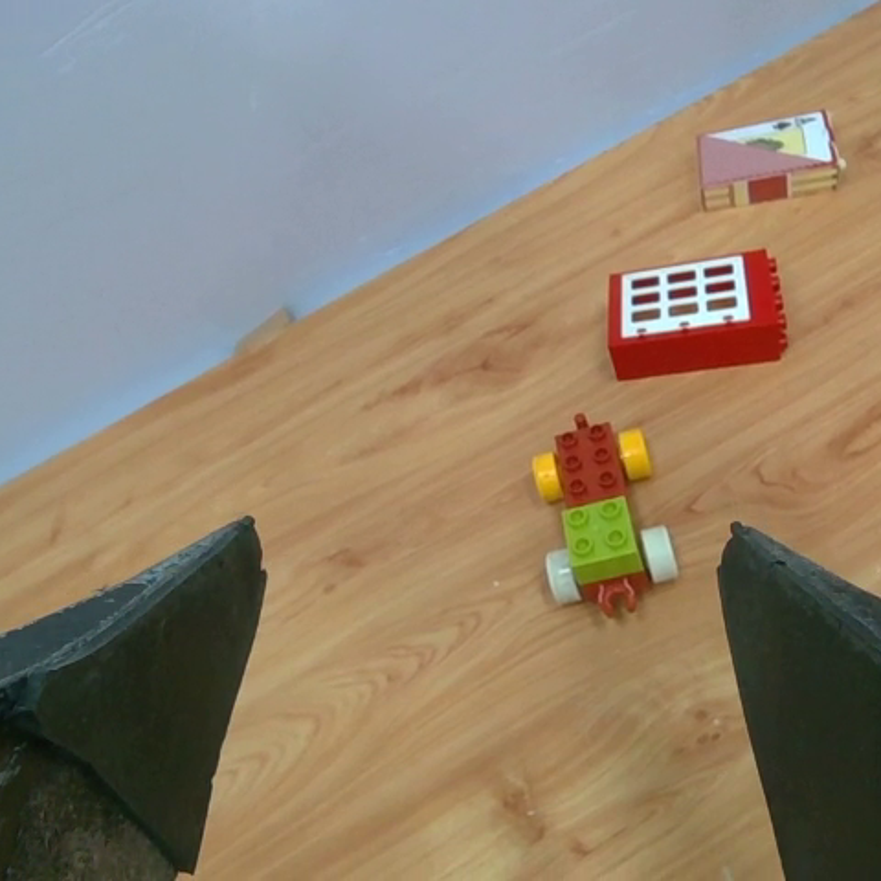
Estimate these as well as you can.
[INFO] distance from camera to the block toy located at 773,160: 53.9 centimetres
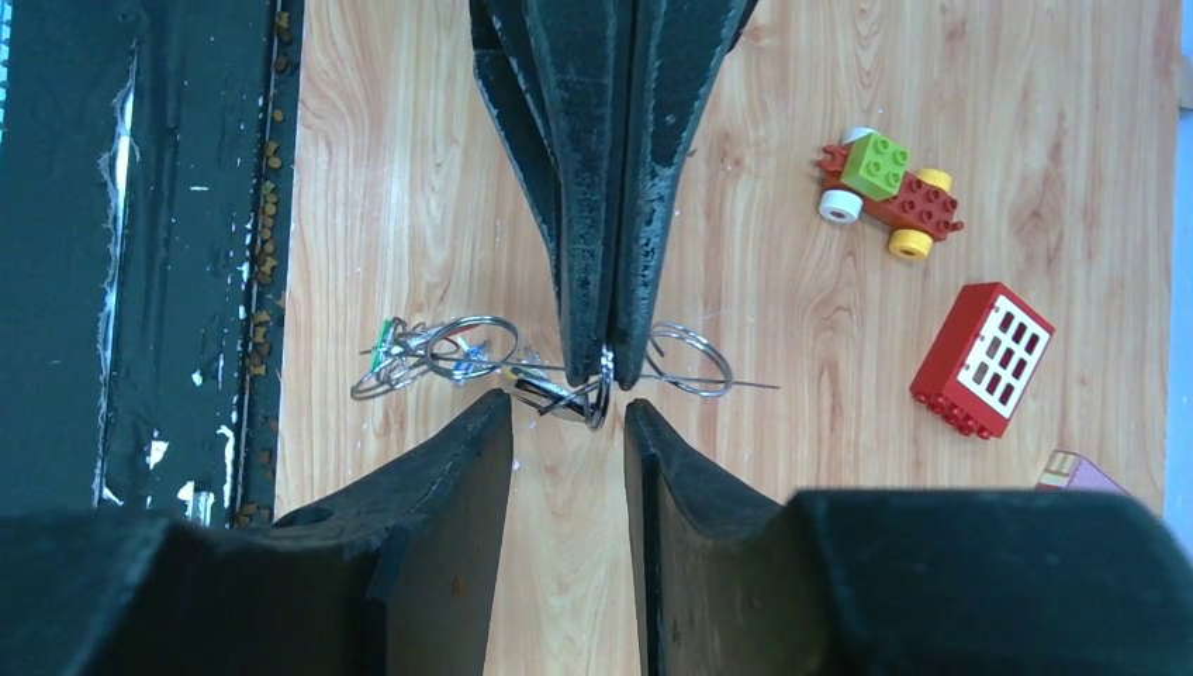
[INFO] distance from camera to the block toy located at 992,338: 43.0 centimetres
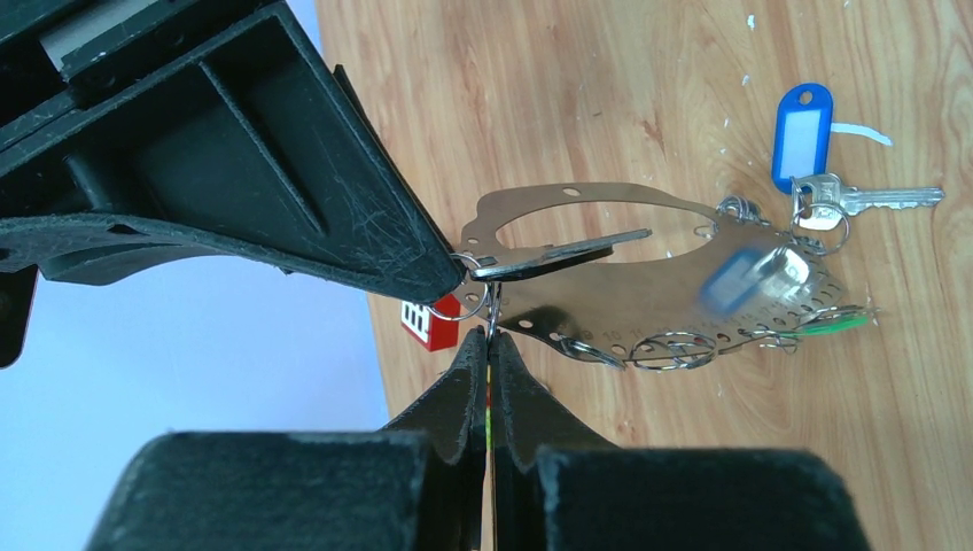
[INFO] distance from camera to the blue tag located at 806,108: 21.4 centimetres
